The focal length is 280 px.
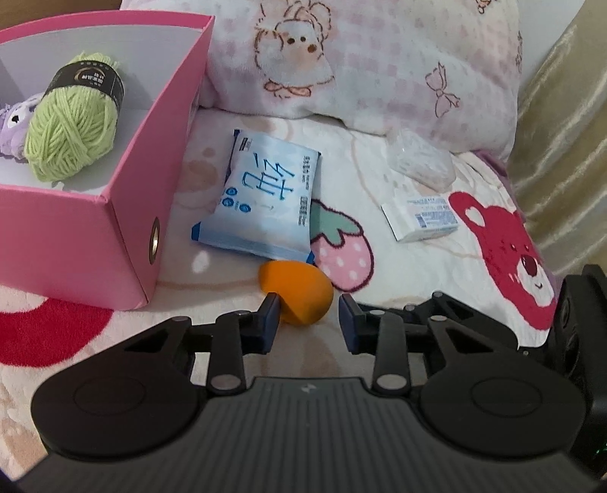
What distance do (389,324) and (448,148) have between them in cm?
39.1

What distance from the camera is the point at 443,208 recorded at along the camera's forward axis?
0.279 m

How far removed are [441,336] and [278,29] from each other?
293 mm

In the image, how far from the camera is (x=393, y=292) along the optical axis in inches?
8.58

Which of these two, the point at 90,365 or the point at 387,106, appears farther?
the point at 387,106

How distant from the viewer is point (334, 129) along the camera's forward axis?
1.019 feet

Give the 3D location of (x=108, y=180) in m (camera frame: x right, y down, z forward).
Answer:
(-0.157, -0.042, 0.181)

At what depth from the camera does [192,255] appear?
0.180m

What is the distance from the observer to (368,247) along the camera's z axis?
0.237 meters

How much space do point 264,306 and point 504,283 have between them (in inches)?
11.42

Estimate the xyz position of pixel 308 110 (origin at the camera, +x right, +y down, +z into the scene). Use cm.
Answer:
(0.2, -13.6, 29.0)

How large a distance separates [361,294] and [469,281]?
0.134 metres

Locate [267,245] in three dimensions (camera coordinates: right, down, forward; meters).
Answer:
(-0.026, 0.007, 0.188)

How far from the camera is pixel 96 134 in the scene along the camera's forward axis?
14.8 cm

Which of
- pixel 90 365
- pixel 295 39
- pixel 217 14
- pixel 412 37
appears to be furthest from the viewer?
pixel 412 37

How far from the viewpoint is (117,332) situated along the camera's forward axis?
132mm

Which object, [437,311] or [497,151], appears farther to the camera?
[497,151]

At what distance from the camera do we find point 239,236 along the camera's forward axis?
184mm

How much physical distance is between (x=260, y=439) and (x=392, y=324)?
0.063m

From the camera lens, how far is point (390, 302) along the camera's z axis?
0.212 meters

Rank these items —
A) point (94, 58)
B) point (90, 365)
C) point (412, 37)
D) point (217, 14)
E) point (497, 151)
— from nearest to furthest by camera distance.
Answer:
point (90, 365) → point (94, 58) → point (217, 14) → point (412, 37) → point (497, 151)

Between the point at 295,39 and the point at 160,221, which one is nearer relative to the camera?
the point at 160,221

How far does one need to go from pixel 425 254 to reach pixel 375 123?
0.174 metres
